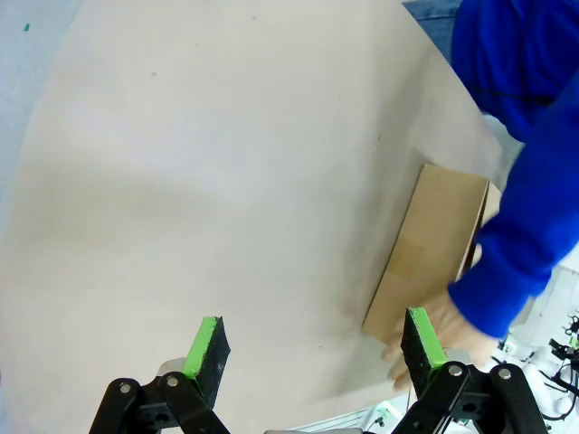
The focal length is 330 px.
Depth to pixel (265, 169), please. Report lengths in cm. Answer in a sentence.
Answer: The estimated depth of pixel (265, 169) from the camera is 29 cm.
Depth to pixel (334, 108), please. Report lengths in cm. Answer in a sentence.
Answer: The estimated depth of pixel (334, 108) from the camera is 31 cm.
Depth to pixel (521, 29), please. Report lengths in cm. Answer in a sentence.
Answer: The estimated depth of pixel (521, 29) from the camera is 37 cm.
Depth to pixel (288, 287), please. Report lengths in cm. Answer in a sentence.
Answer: The estimated depth of pixel (288, 287) from the camera is 34 cm.
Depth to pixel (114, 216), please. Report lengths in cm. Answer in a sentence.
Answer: The estimated depth of pixel (114, 216) from the camera is 22 cm.
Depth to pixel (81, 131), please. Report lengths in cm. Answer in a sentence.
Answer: The estimated depth of pixel (81, 131) from the camera is 19 cm.
